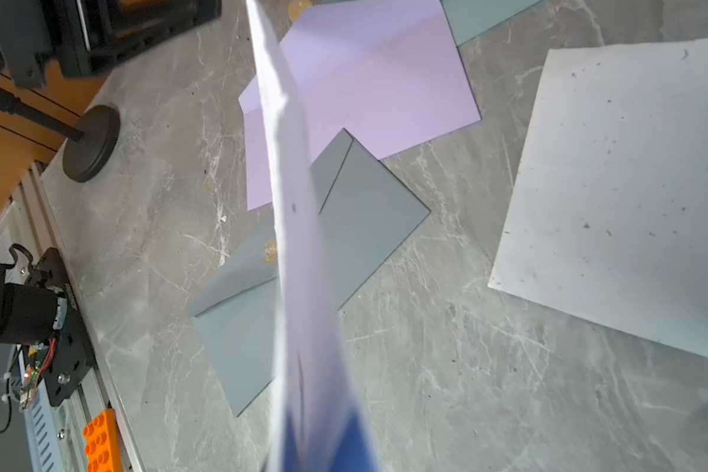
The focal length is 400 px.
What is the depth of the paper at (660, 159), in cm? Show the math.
Real size ≈ 17.2 cm
Opposite edges: (632, 333), (680, 42)
Size in pixels = √((680 - 632)² + (333 - 42)²) = 295 px
Depth = focal length × real size / size in pixels = 400 × 17.2 / 295 = 23.3 cm
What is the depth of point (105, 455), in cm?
37.2
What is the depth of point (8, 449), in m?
0.468
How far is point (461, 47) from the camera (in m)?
0.330
